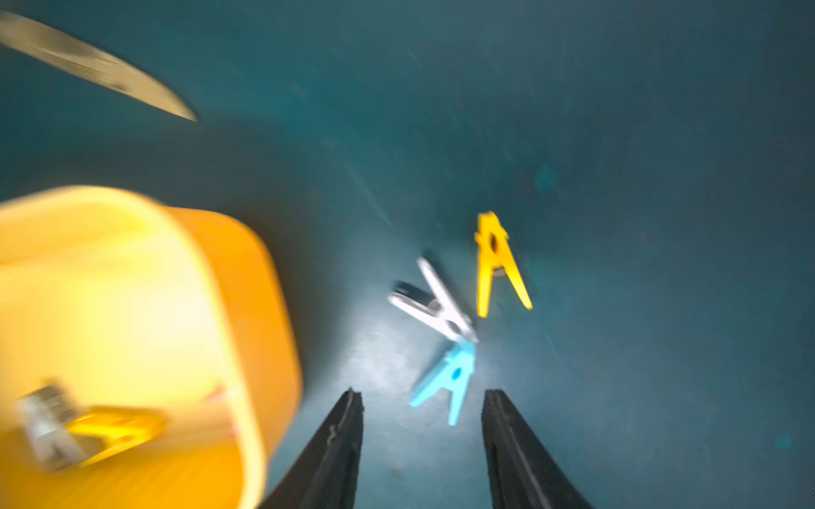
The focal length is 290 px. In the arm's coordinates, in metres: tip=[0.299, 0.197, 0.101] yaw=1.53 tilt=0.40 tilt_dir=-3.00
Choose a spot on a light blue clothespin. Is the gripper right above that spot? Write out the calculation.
Light blue clothespin: pixel (448, 375)
Where the gripper would land: (430, 326)
Gap right in the image ~ 0.011 m
Gap up in the image ~ -0.027 m
Image right, in the arm's axes = (cos(yaw), sin(yaw)) = (cos(1.53), sin(1.53)) = (0.041, 0.999)
Image up, in the arm's axes = (-sin(yaw), cos(yaw)) = (-0.999, 0.041)
Move = gap right * image right + gap up * image up = 0.011 * (0.041, 0.999) + (-0.027) * (-0.999, 0.041) = (0.027, 0.010) m
New position = tip + move = (0.299, 0.197) + (0.027, 0.010) = (0.326, 0.207) m
Length of the move = sqrt(0.027**2 + 0.010**2) = 0.029 m
Lined up (within 0.02 m)? 0.029 >= 0.02, so no
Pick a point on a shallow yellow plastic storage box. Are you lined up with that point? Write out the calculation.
Shallow yellow plastic storage box: pixel (142, 308)
Where the gripper would land: (430, 326)
Gap right in the image ~ -0.196 m
Gap up in the image ~ 0.006 m
Image right, in the arm's axes = (cos(yaw), sin(yaw)) = (cos(1.53), sin(1.53)) = (0.041, 0.999)
Image up, in the arm's axes = (-sin(yaw), cos(yaw)) = (-0.999, 0.041)
Move = gap right * image right + gap up * image up = -0.196 * (0.041, 0.999) + 0.006 * (-0.999, 0.041) = (-0.014, -0.196) m
New position = tip + move = (0.299, 0.197) + (-0.014, -0.196) = (0.285, 0.001) m
Length of the move = sqrt((-0.014)**2 + (-0.196)**2) = 0.196 m
Lined up (within 0.02 m)? 0.196 >= 0.02, so no
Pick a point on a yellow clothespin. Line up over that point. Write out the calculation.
Yellow clothespin: pixel (490, 237)
Where the gripper would land: (430, 326)
Gap right in the image ~ 0.035 m
Gap up in the image ~ 0.053 m
Image right, in the arm's axes = (cos(yaw), sin(yaw)) = (cos(1.53), sin(1.53)) = (0.041, 0.999)
Image up, in the arm's axes = (-sin(yaw), cos(yaw)) = (-0.999, 0.041)
Move = gap right * image right + gap up * image up = 0.035 * (0.041, 0.999) + 0.053 * (-0.999, 0.041) = (-0.052, 0.037) m
New position = tip + move = (0.299, 0.197) + (-0.052, 0.037) = (0.247, 0.234) m
Length of the move = sqrt((-0.052)**2 + 0.037**2) = 0.064 m
Lined up before moving (within 0.02 m)? 0.064 >= 0.02, so no
